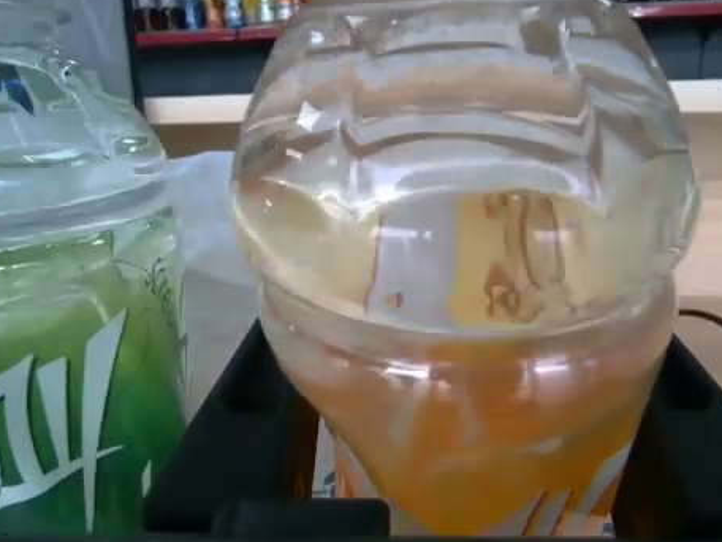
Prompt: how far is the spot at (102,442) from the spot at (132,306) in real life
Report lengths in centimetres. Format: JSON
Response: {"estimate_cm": 3.1}

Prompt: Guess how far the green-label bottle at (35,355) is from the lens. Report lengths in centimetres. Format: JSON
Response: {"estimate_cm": 10.9}

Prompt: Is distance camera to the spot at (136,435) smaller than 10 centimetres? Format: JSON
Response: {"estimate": false}

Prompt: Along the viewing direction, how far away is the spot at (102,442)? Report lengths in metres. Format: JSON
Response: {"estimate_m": 0.123}

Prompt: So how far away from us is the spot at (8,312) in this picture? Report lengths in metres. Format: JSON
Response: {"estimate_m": 0.103}

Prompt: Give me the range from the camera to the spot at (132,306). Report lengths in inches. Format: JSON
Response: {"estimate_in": 4.9}

